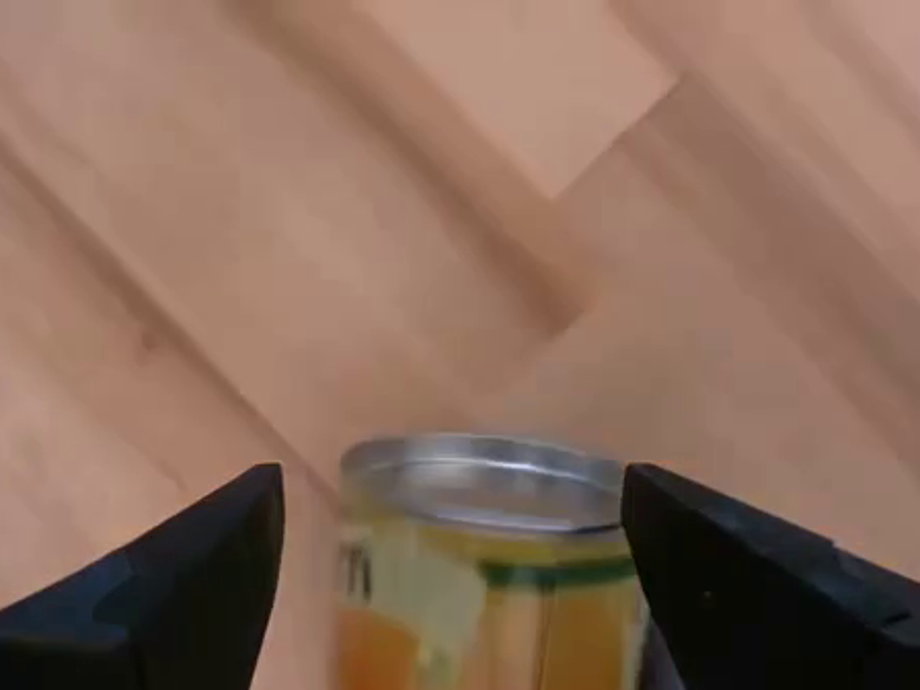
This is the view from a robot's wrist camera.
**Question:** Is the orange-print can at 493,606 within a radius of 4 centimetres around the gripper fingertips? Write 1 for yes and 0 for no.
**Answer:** 1

